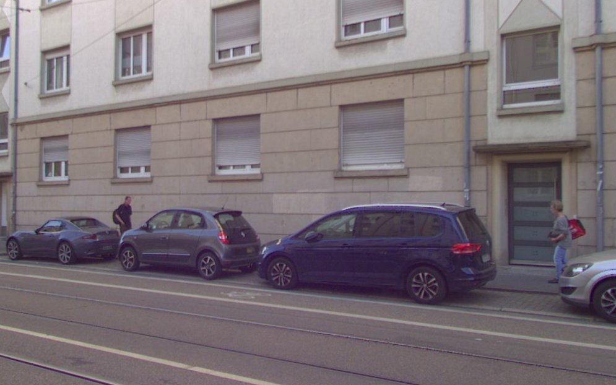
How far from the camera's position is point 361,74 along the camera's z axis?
51.2 feet

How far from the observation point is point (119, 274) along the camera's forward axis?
14430 millimetres

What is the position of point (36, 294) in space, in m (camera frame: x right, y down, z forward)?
(-4.68, 1.72, 10.14)

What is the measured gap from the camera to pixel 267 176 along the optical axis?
17003 mm

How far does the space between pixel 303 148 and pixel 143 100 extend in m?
6.23

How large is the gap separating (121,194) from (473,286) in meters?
12.8

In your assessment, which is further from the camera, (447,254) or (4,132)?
(4,132)

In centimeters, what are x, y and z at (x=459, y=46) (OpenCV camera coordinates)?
(334, -319, 1461)

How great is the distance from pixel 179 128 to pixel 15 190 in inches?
339

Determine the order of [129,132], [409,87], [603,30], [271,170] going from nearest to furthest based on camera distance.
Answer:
1. [603,30]
2. [409,87]
3. [271,170]
4. [129,132]

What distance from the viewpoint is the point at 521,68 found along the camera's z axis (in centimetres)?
1722

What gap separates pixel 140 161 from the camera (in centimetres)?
1964

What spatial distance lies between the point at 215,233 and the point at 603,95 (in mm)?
8190

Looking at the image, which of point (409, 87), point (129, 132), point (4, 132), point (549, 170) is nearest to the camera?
point (549, 170)

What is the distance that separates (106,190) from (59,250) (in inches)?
187

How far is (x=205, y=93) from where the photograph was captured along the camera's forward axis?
17988mm

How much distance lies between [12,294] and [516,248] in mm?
10508

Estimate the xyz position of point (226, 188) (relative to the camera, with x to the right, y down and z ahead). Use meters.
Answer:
(-2.35, -0.10, 17.64)

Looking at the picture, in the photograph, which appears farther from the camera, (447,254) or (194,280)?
(194,280)

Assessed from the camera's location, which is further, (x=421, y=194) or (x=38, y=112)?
(x=38, y=112)

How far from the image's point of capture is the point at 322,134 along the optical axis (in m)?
16.2

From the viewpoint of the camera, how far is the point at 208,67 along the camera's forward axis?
18.0 meters

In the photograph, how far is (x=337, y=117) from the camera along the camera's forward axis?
52.6 ft
